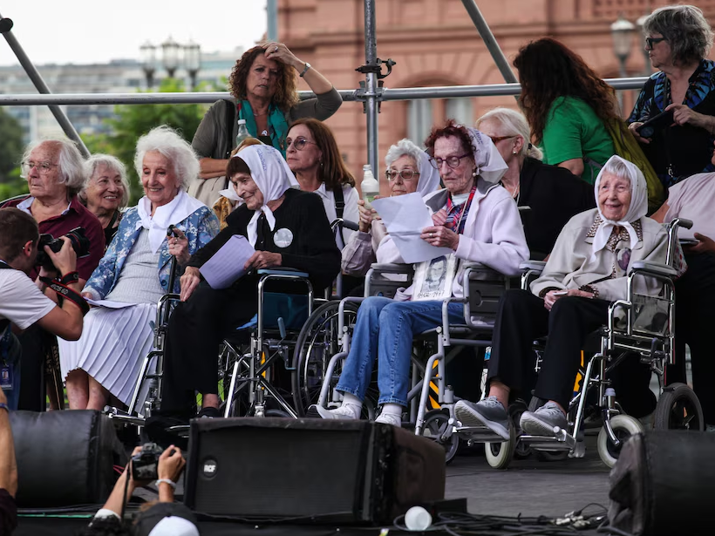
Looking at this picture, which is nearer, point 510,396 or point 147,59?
point 510,396

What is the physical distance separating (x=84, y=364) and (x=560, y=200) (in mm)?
2187

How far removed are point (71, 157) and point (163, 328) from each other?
1.44 metres

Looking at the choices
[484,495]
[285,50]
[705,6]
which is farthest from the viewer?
[705,6]

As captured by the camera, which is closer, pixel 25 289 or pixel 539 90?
pixel 25 289

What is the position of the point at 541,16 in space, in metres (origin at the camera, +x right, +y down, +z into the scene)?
(3.28, -4.49, 45.11)

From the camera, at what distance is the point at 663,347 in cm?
922

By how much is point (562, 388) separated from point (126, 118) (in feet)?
131

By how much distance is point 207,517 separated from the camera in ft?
23.0

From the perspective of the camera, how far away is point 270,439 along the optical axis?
704 cm

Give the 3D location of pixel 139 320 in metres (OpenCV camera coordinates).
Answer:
(-0.97, 0.23, 11.19)

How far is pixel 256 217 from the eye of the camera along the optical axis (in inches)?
438

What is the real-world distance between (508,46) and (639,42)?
367 centimetres

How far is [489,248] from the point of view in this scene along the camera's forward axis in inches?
381

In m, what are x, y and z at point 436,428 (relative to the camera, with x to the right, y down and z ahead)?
(0.30, 0.60, 9.48)

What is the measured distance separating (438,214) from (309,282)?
0.87m

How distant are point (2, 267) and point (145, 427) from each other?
1.46 metres

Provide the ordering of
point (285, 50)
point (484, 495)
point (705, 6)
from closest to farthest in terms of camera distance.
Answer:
point (484, 495)
point (285, 50)
point (705, 6)

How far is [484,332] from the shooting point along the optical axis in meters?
9.58

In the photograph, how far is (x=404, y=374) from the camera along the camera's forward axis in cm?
947

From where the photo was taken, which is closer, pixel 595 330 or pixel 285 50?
pixel 595 330

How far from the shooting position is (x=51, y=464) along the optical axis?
25.0 ft

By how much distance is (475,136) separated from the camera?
33.3 ft
